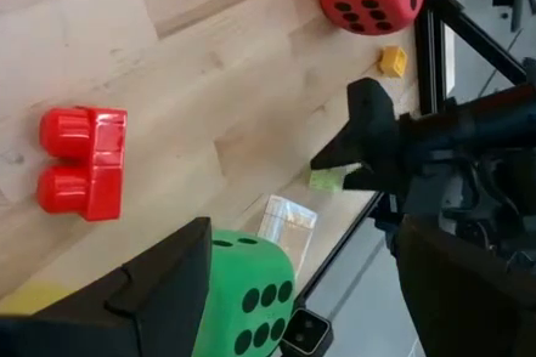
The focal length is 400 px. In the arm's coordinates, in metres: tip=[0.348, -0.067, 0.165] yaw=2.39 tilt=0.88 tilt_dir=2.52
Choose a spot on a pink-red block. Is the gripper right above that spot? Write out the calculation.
Pink-red block: pixel (84, 162)
Spot straight below the gripper: (60, 152)
Gap right in the image ≈ 0.010 m
Gap up in the image ≈ -0.007 m
Image right, in the arm's axes = (cos(yaw), sin(yaw)) = (cos(2.39), sin(2.39)) = (-0.731, 0.683)
Image up, in the arm's axes = (-sin(yaw), cos(yaw)) = (-0.683, -0.731)
Move = gap right × image right + gap up × image up = 0.010 × (-0.731, 0.683) + (-0.007) × (-0.683, -0.731) = (-0.003, 0.012) m
New position = tip + move = (0.348, -0.067) + (-0.003, 0.012) = (0.345, -0.055) m
Length of the move = √((-0.003)² + 0.012²) = 0.012 m
Lined up (within 0.02 m)? 0.012 < 0.02, so yes
